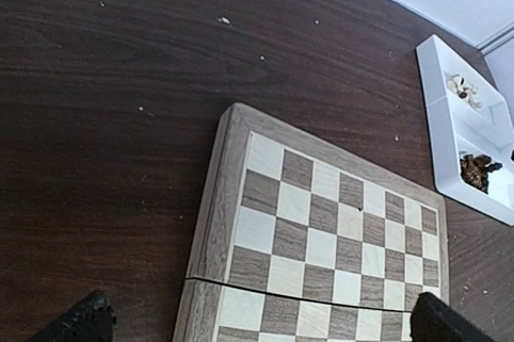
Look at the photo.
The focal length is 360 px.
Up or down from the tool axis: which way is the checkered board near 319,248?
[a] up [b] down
[b]
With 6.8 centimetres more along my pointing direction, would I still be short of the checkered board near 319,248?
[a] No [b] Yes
[b]
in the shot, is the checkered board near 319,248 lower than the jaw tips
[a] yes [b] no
[b]
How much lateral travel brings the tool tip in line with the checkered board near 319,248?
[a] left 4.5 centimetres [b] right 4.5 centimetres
[b]
